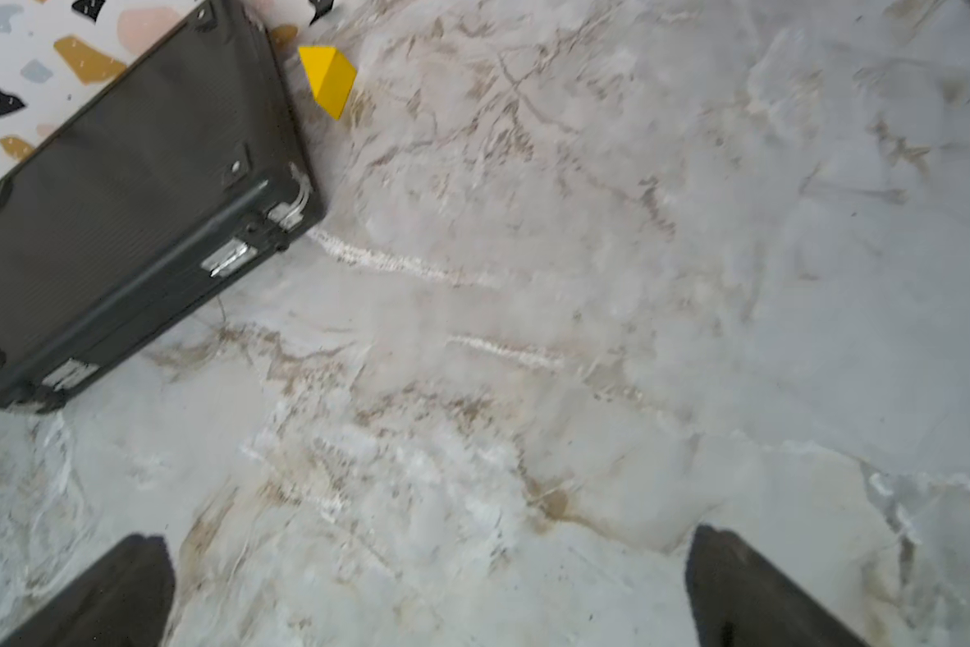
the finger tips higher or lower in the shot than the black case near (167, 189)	Lower
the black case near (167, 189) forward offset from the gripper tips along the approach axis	29.9 cm
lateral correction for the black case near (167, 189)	Left
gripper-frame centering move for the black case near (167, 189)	18.8 cm to the left; 5.2 cm down
